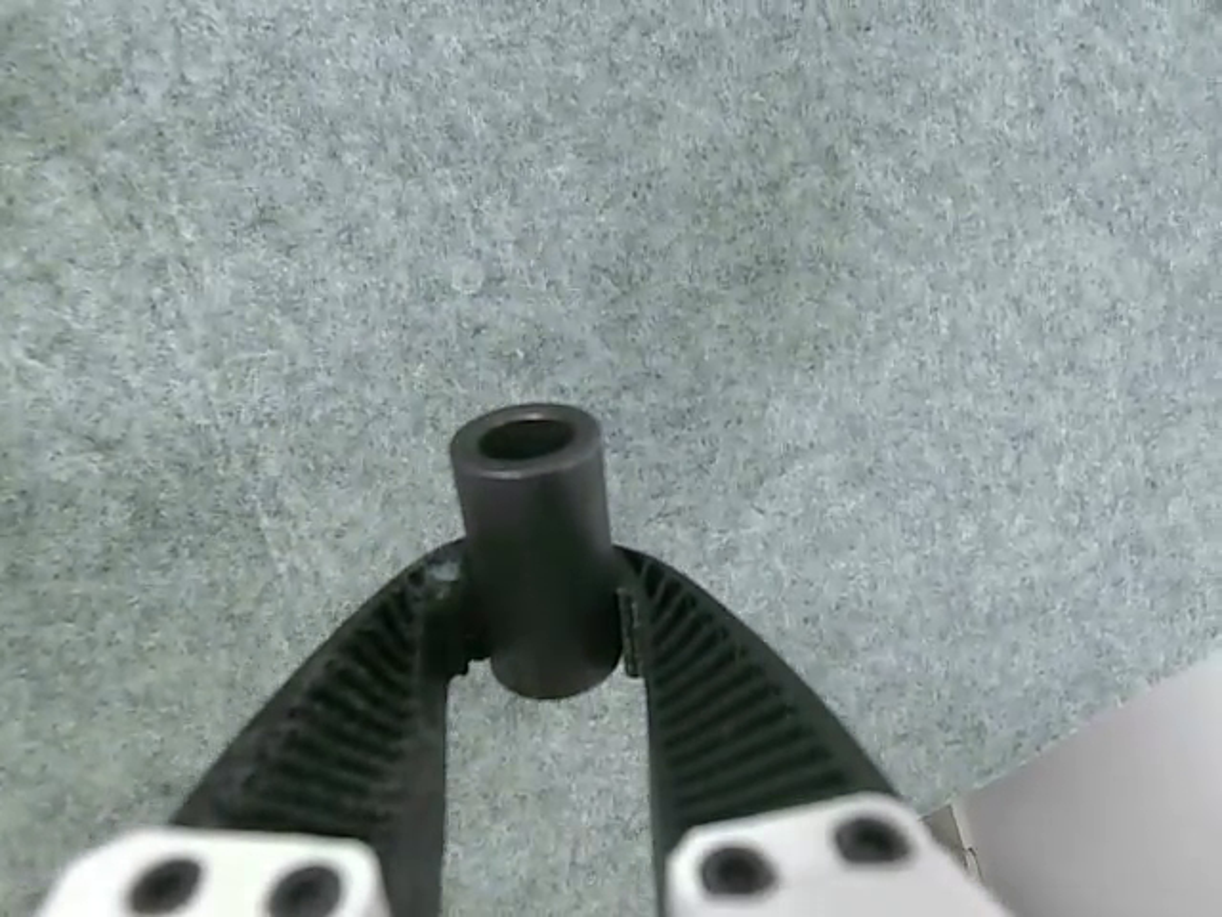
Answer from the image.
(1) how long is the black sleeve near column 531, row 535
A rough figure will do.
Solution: Best guess, 4 centimeters.
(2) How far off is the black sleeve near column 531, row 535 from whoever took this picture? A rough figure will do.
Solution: The depth is 11 centimeters.
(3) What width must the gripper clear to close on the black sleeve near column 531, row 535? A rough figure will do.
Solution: My estimate is 2 centimeters.
